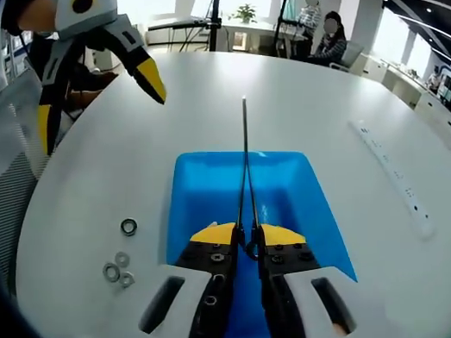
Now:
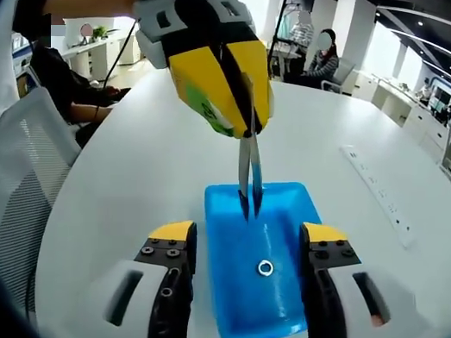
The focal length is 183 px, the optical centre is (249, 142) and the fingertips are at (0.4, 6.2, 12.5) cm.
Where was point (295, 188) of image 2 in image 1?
[295, 158]
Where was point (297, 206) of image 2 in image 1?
[298, 180]
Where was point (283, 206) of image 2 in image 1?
[281, 179]
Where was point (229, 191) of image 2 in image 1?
[209, 160]
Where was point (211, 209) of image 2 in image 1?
[185, 180]
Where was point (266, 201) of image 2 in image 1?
[262, 172]
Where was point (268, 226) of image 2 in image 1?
[261, 203]
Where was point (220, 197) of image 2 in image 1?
[196, 165]
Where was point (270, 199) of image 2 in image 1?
[266, 170]
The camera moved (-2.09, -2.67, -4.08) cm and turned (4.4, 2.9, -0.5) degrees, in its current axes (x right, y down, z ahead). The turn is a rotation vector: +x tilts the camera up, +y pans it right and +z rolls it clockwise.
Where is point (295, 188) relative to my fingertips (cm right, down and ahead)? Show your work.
In image 1: (295, 158)
Lens distortion: too large to triangulate
Depth by eye ≈ 21.9 cm
Right of the camera ≈ 5.8 cm
Down from the camera ≈ 5.7 cm
Offset = (right, down, depth) - fingertips = (5.8, 5.7, 21.9) - (0.4, 6.2, 12.5) = (5.4, -0.5, 9.4) cm
Between the fingers? no
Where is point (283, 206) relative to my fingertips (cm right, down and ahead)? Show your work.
In image 1: (281, 179)
Lens distortion: too large to triangulate
Depth by eye ≈ 23.3 cm
Right of the camera ≈ 4.6 cm
Down from the camera ≈ 8.6 cm
Offset = (right, down, depth) - fingertips = (4.6, 8.6, 23.3) - (0.4, 6.2, 12.5) = (4.2, 2.4, 10.8) cm
Between the fingers? no
